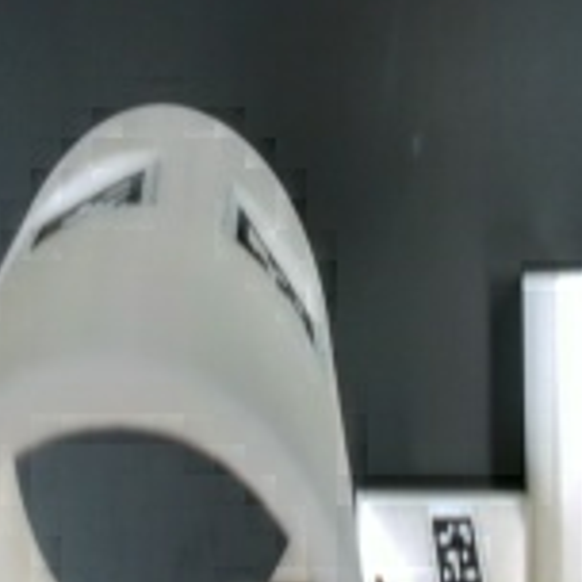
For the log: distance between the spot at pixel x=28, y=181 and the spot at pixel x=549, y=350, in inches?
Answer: 9.2 in
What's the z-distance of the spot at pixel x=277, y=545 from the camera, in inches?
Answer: 11.0 in
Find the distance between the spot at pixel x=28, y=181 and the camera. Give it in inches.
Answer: 10.4 in
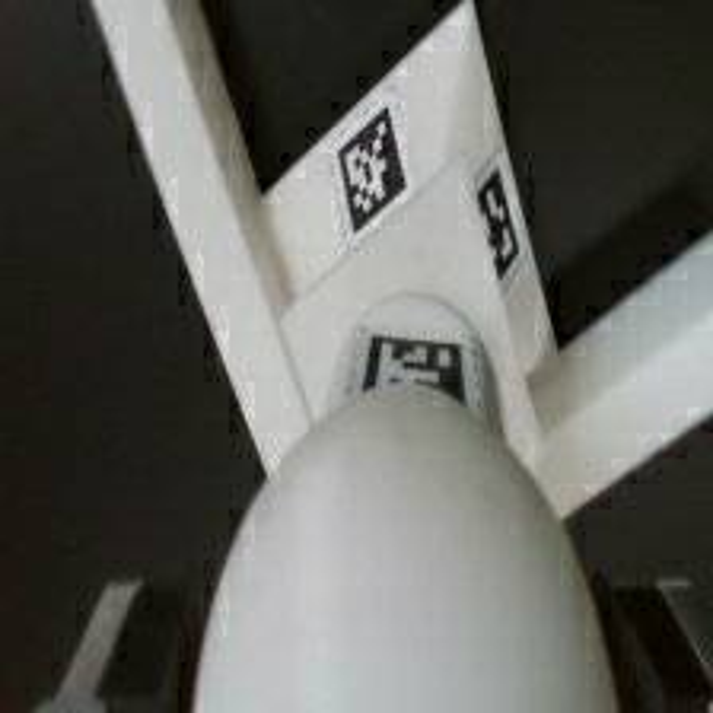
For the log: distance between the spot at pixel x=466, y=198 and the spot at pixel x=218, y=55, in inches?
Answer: 4.1 in
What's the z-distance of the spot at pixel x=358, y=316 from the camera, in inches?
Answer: 5.3 in
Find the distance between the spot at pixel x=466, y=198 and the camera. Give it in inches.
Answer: 5.0 in
